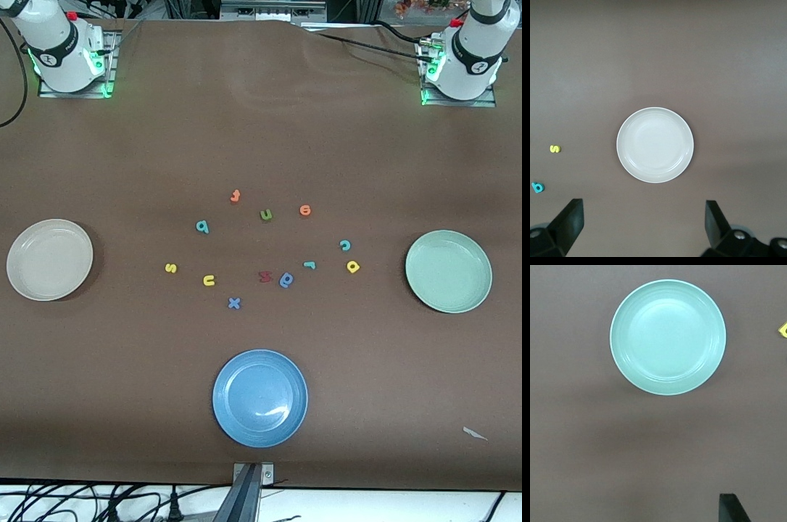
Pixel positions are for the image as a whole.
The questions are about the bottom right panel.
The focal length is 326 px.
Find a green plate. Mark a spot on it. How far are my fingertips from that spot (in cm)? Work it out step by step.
Where the fingertips would meet: at (624, 500), depth ≈ 16.4 cm
Green plate: at (668, 338), depth ≈ 57.1 cm
Ahead = object depth - fingertip depth = 57.1 - 16.4 = 40.7 cm
Right of the fingertips ≈ 5.2 cm
Down from the fingertips ≈ -13.3 cm
Total distance = √(ahead² + right² + down²) = √(40.7² + 5.2² + (-13.3)²) = 43.1 cm
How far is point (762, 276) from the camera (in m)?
0.553
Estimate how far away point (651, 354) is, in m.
0.577
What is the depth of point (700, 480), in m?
0.636
